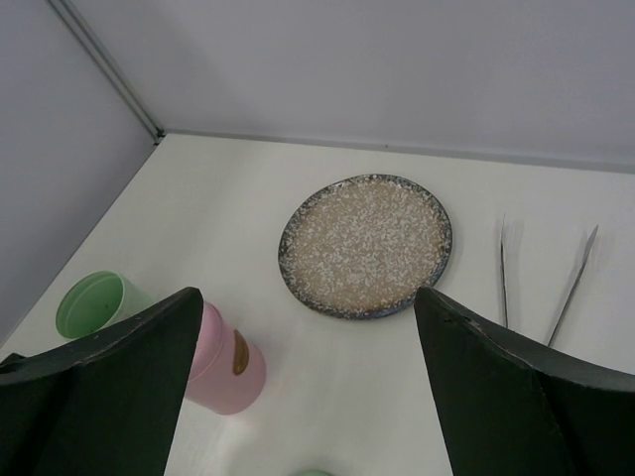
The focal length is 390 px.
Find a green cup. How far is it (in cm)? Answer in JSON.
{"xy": [104, 297], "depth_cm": 57.9}
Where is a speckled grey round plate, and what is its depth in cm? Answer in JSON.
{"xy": [369, 238], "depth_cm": 63.1}
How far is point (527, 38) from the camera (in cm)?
51.1
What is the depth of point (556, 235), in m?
0.558
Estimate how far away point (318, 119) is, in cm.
77.9
